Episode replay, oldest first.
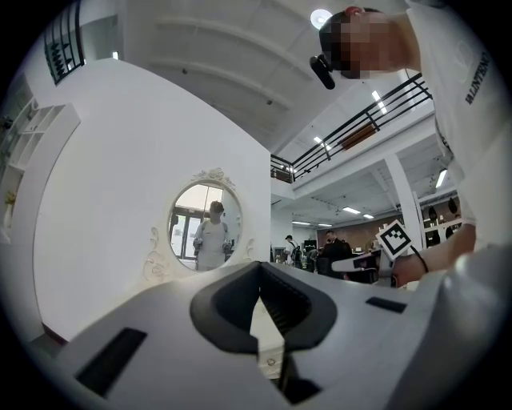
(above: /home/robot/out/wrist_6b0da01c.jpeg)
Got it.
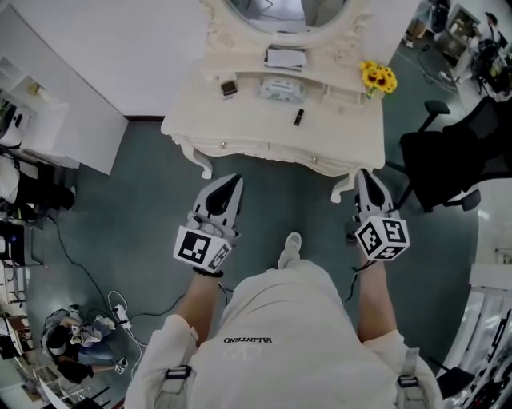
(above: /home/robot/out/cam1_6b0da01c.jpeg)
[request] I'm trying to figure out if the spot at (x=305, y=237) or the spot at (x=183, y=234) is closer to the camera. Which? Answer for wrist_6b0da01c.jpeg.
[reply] Comparing how far the spot at (x=305, y=237) and the spot at (x=183, y=234) are from the camera, the nearer is the spot at (x=183, y=234).
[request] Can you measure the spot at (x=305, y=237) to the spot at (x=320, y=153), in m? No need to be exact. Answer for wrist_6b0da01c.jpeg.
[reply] The straight-line distance between the spot at (x=305, y=237) and the spot at (x=320, y=153) is 3.8 m.
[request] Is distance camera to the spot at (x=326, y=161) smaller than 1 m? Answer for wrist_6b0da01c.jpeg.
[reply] Nope.
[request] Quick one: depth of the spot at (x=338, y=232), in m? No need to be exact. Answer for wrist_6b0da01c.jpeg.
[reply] The camera sees the spot at (x=338, y=232) at a depth of 5.2 m.
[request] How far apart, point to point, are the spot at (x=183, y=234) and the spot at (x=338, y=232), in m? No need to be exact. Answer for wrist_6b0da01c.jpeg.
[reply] The distance of the spot at (x=183, y=234) from the spot at (x=338, y=232) is about 6.4 m.
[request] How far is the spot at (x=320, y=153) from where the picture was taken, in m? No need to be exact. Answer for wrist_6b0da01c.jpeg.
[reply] The image puts the spot at (x=320, y=153) at a depth of 3.2 m.
